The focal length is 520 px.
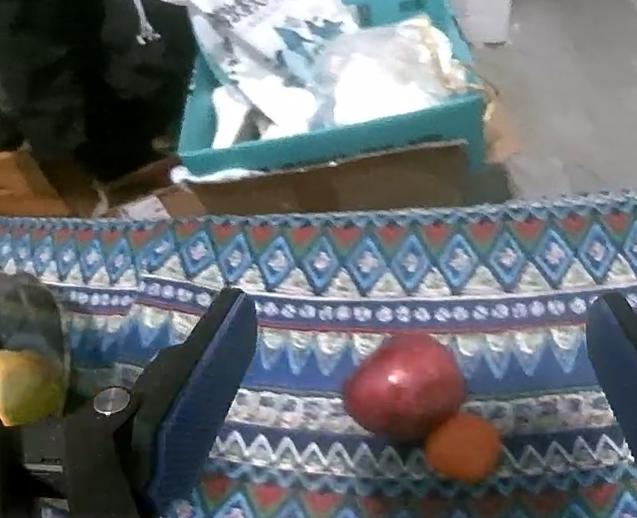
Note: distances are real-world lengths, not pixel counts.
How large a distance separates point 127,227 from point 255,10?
0.980 feet

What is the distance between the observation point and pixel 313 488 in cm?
32.5

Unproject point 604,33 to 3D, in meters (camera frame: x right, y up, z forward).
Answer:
(0.714, 0.558, 1.066)

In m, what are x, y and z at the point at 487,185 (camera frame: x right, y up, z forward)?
(0.305, 0.131, 0.890)

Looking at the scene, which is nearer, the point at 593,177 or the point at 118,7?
the point at 118,7

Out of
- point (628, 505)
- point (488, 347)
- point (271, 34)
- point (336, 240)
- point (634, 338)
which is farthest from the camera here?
point (271, 34)

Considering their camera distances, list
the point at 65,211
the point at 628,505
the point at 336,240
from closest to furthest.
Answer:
the point at 628,505 < the point at 336,240 < the point at 65,211

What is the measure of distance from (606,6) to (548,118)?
0.54 metres

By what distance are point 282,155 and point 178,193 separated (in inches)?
13.08

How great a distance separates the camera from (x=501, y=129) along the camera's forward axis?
2.089 ft

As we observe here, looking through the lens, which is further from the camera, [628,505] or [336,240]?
[336,240]

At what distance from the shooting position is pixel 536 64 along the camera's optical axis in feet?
3.44

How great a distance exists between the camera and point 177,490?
0.08m

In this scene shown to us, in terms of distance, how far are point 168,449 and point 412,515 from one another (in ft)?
0.89

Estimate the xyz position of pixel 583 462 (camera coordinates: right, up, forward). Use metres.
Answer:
(0.164, -0.142, 0.288)

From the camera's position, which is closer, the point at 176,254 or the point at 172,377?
the point at 172,377

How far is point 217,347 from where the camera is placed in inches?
4.02

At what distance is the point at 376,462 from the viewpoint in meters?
0.33

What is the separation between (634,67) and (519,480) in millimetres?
1081

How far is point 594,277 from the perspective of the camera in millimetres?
344

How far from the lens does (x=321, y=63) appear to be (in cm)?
55.6

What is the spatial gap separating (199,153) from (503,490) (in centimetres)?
44.5

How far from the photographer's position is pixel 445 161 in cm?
57.3
